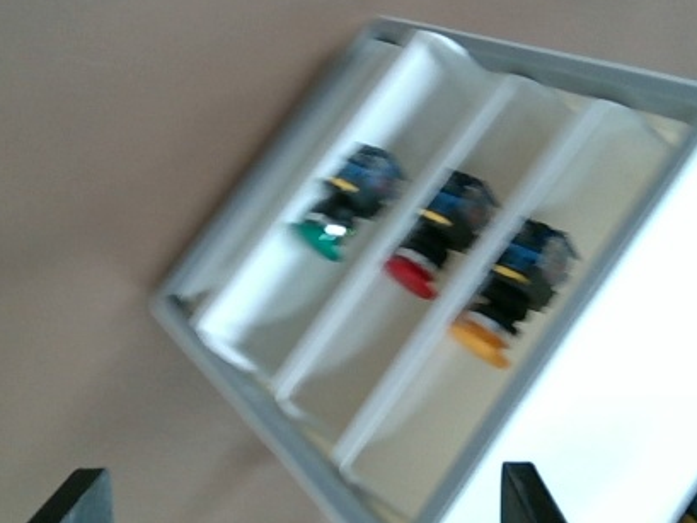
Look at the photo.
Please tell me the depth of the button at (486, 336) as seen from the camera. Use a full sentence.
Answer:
The button at (486, 336) has a depth from the camera of 35.4cm.
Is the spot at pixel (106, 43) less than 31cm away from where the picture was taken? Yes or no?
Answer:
no
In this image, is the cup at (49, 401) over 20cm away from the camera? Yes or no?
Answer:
I can't spot any cup.
